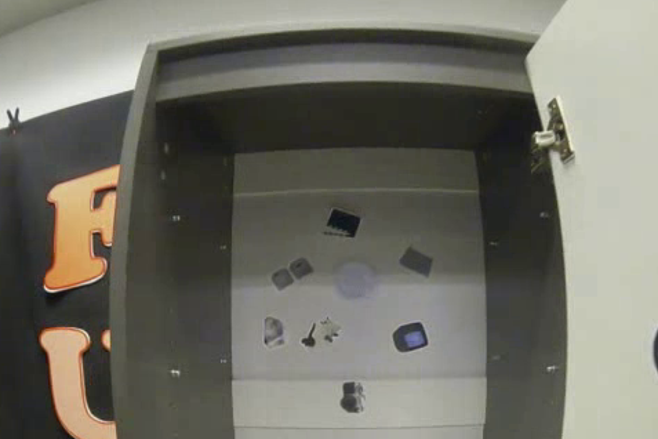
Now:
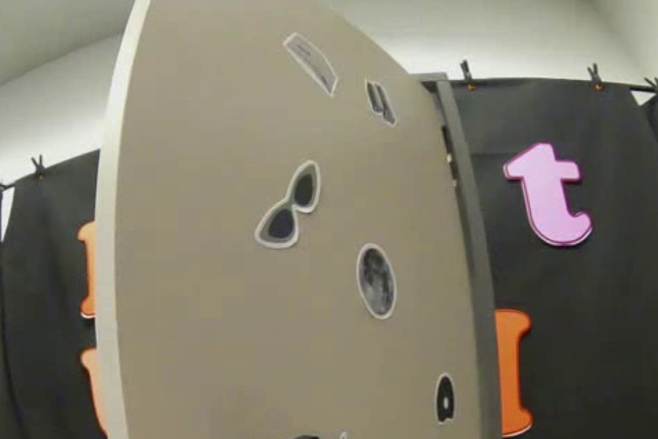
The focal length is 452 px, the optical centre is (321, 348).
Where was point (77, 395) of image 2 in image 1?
[33, 378]
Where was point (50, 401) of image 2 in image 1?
[2, 384]
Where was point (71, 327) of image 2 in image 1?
[31, 302]
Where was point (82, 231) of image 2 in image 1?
[53, 192]
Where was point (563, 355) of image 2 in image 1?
hidden
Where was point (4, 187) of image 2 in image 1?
out of view
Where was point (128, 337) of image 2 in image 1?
moved
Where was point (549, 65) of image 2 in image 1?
hidden
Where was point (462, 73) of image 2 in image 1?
hidden
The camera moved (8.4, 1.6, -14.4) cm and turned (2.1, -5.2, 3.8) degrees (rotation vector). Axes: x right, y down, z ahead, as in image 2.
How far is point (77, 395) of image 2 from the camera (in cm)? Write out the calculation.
Match in image 1: (33, 378)
Lens distortion: too large to triangulate
Estimated depth ≈ 111.3 cm
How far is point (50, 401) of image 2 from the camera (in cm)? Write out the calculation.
Match in image 1: (2, 384)
Lens distortion: too large to triangulate
Estimated depth ≈ 111.7 cm
